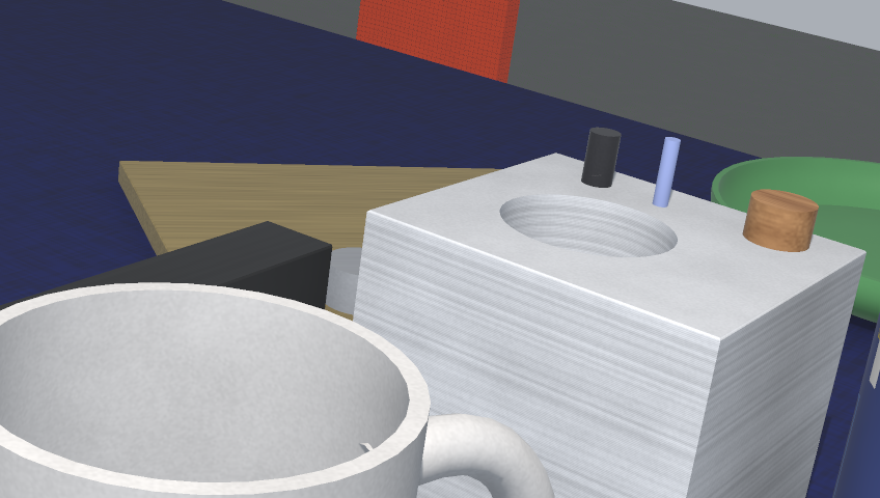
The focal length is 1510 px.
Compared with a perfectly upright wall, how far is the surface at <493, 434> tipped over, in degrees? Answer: ~51 degrees
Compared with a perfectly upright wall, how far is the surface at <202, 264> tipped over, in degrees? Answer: ~90 degrees
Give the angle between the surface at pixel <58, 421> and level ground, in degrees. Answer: ~90 degrees
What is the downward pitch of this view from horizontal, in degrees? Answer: ~20 degrees
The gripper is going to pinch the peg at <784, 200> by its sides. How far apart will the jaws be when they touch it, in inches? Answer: ~0.7 inches
